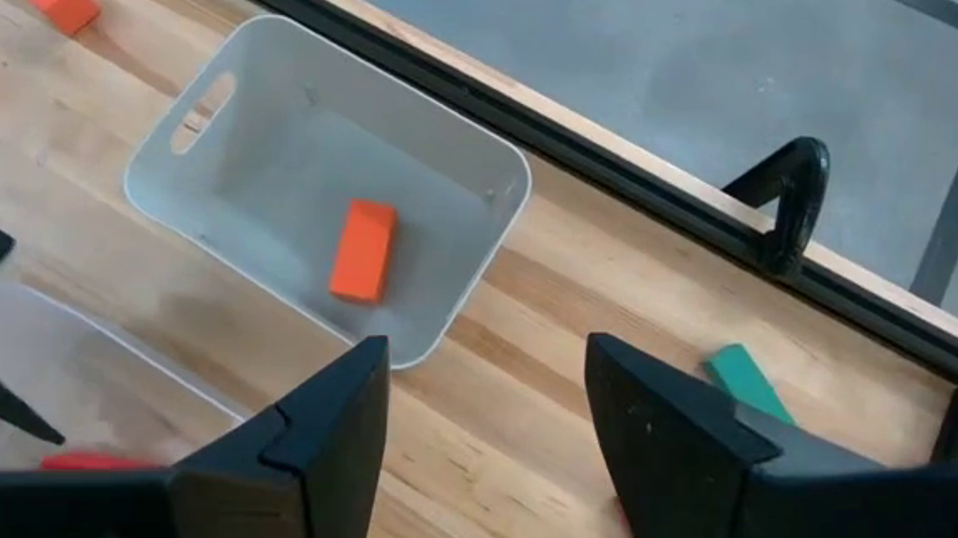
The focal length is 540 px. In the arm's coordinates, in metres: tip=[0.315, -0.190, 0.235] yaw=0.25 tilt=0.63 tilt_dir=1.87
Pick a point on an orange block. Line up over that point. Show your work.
Orange block: pixel (362, 248)
Spot straight below the gripper: (471, 394)
Gap right in the image ~ -0.067 m
Gap up in the image ~ 0.085 m
Image right, in the arm's axes = (cos(yaw), sin(yaw)) = (cos(0.25), sin(0.25)) = (0.969, 0.247)
Image up, in the arm's axes = (-sin(yaw), cos(yaw)) = (-0.247, 0.969)
Move = gap right * image right + gap up * image up = -0.067 * (0.969, 0.247) + 0.085 * (-0.247, 0.969) = (-0.086, 0.066) m
Target = tip + move = (0.315, -0.190) + (-0.086, 0.066) = (0.229, -0.124) m
Length of the move = sqrt((-0.086)**2 + 0.066**2) = 0.108 m
Lined up before moving (within 0.02 m)? 0.108 >= 0.02, so no
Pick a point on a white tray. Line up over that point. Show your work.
White tray: pixel (183, 178)
Spot straight below the gripper: (471, 394)
Gap right in the image ~ -0.180 m
Gap up in the image ~ 0.128 m
Image right, in the arm's axes = (cos(yaw), sin(yaw)) = (cos(0.25), sin(0.25)) = (0.969, 0.247)
Image up, in the arm's axes = (-sin(yaw), cos(yaw)) = (-0.247, 0.969)
Move = gap right * image right + gap up * image up = -0.180 * (0.969, 0.247) + 0.128 * (-0.247, 0.969) = (-0.206, 0.080) m
Target = tip + move = (0.315, -0.190) + (-0.206, 0.080) = (0.109, -0.110) m
Length of the move = sqrt((-0.206)**2 + 0.080**2) = 0.221 m
Lined up before moving (within 0.02 m)? 0.221 >= 0.02, so no
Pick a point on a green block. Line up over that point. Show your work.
Green block: pixel (747, 381)
Spot straight below the gripper: (471, 394)
Gap right in the image ~ 0.170 m
Gap up in the image ~ 0.008 m
Image right, in the arm's axes = (cos(yaw), sin(yaw)) = (cos(0.25), sin(0.25)) = (0.969, 0.247)
Image up, in the arm's axes = (-sin(yaw), cos(yaw)) = (-0.247, 0.969)
Move = gap right * image right + gap up * image up = 0.170 * (0.969, 0.247) + 0.008 * (-0.247, 0.969) = (0.163, 0.050) m
Target = tip + move = (0.315, -0.190) + (0.163, 0.050) = (0.478, -0.140) m
Length of the move = sqrt(0.163**2 + 0.050**2) = 0.170 m
Lined up before moving (within 0.02 m)? 0.170 >= 0.02, so no
